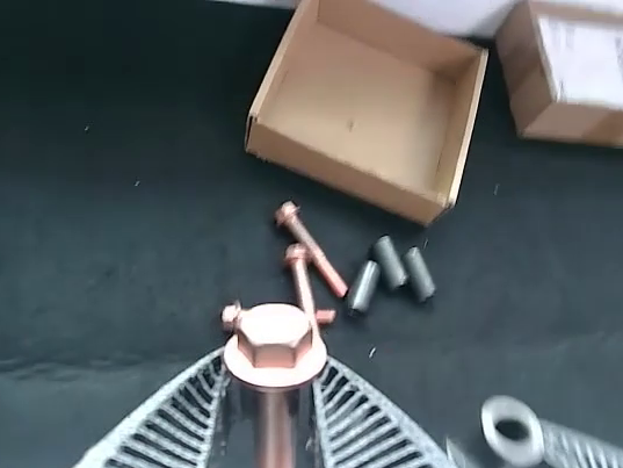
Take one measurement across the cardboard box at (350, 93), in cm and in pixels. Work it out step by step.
Actual size ≈ 15.5 cm
Opposite edges: (272, 61), (469, 142)
Size in the image = √((469 - 272)² + (142 - 61)²) = 213 px
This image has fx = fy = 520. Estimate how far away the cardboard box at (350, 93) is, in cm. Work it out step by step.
Distance from the camera = focal length · actual size / size in the image = 520 · 15.5 / 213 = 37.8 cm
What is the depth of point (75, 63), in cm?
36.8
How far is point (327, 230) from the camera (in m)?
0.375
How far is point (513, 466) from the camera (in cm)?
35.8
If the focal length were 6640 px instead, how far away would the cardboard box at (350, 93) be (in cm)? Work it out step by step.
Distance from the camera = focal length · actual size / size in the image = 6640 · 15.5 / 213 = 483.2 cm
